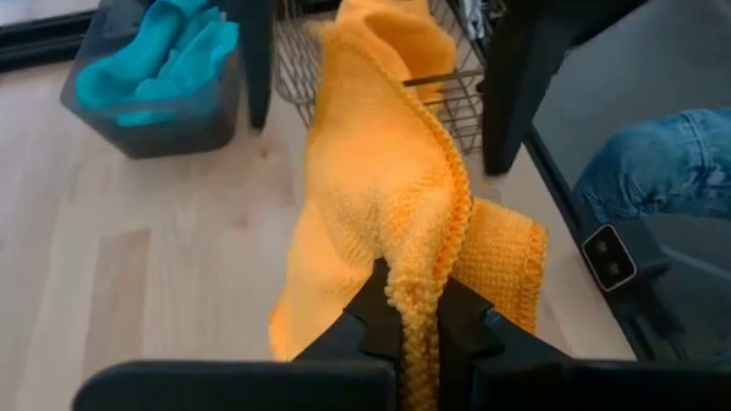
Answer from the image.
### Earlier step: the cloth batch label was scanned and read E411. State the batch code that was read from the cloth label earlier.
The cloth batch code was E411.

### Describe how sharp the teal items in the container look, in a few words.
Slightly blurry

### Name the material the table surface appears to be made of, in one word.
Wood

### Estimate the distance that separates the spot at pixel column 245, row 256 and the grey bin seen at column 158, row 127. I need it in millimeters. Reply in plain English.
The straight-line distance between the spot at pixel column 245, row 256 and the grey bin seen at column 158, row 127 is 152 mm.

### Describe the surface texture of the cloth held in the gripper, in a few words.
Fuzzy, with a stitched edge

### From this vantage point, how far off is the grey bin seen at column 158, row 127 in millimeters? Reply in plain English.
Looking through the camera, the grey bin seen at column 158, row 127 is about 378 mm away.

### is the spot at pixel column 245, row 256 further away than 500 mm from cam
No

